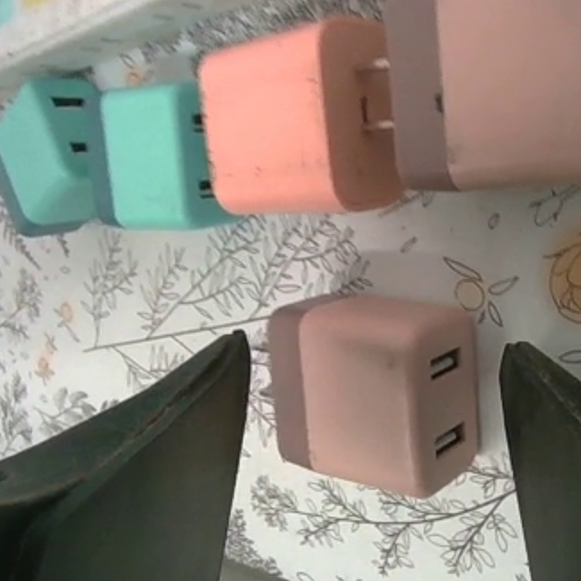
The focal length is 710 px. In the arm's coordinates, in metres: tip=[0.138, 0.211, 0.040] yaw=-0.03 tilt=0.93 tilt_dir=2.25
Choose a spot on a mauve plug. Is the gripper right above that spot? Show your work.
Mauve plug: pixel (379, 392)
Where the gripper would land: (378, 356)
Error right in the picture: about 0.000 m
Error up in the picture: about -0.008 m
Picture right, in the arm's axes = (cos(yaw), sin(yaw)) = (cos(-0.03), sin(-0.03)) = (1.000, -0.030)
Picture up, in the arm's axes = (-sin(yaw), cos(yaw)) = (0.030, 1.000)
Move = error right * picture right + error up * picture up = 0.000 * (1.000, -0.030) + (-0.008) * (0.030, 1.000) = (0.000, -0.008) m
Goal = tip + move = (0.138, 0.211) + (0.000, -0.008) = (0.138, 0.203) m
Distance to move = sqrt(0.000^2 + (-0.008)^2) = 0.008 m
Lined up (within 0.02 m)? 0.008 < 0.02, so yes
